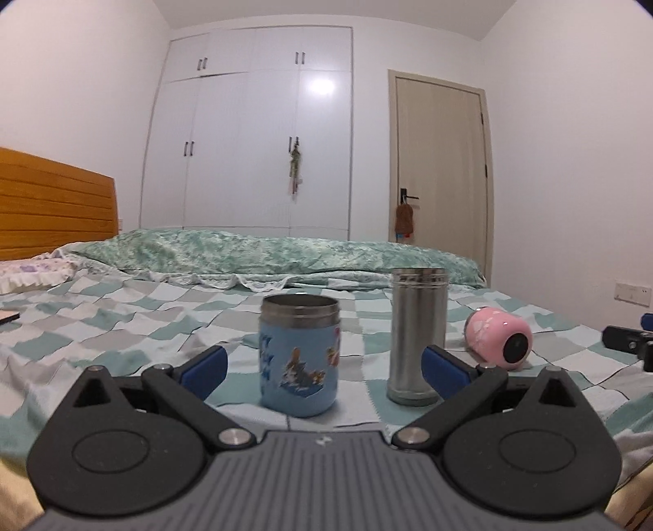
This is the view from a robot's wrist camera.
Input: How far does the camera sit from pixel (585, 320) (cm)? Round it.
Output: 126 centimetres
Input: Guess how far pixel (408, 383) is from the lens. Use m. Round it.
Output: 0.30 metres
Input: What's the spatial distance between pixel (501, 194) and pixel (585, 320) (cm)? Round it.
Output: 130 centimetres
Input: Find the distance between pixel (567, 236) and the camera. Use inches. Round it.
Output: 57 inches
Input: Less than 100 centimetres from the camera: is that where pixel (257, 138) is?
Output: no
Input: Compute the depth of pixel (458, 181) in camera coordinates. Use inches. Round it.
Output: 88 inches
